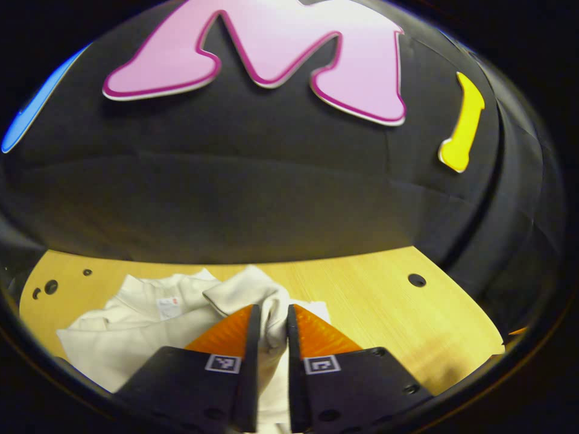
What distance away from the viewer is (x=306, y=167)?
22.0cm

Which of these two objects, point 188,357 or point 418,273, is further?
point 418,273

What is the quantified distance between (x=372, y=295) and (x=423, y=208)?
0.245 metres

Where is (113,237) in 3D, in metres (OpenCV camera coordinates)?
(-0.274, 0.035, 0.207)

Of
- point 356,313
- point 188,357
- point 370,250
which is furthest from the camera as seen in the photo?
point 370,250

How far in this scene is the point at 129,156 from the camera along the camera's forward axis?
0.145m

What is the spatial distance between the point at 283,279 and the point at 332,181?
0.211m

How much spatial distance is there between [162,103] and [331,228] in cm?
30.3

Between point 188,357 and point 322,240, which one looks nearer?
point 188,357

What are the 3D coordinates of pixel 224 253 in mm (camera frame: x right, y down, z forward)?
(-104, 66, 290)

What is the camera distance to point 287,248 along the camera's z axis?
32.2 cm

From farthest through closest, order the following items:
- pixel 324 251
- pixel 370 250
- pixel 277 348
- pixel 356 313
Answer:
pixel 370 250, pixel 324 251, pixel 356 313, pixel 277 348

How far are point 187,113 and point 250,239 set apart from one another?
207 mm

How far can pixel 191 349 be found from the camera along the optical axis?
0.062m

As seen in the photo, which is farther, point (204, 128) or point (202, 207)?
point (202, 207)

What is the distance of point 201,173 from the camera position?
0.619 ft

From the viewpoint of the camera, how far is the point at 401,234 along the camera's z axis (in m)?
0.407

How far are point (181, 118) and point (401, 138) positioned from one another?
11.17 inches

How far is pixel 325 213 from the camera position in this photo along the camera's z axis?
0.922 ft

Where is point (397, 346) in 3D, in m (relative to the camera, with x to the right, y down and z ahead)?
(0.174, 0.226, 0.199)

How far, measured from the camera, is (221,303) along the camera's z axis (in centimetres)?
14.3

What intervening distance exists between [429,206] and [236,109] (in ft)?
1.465

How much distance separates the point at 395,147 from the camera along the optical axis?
23.7cm
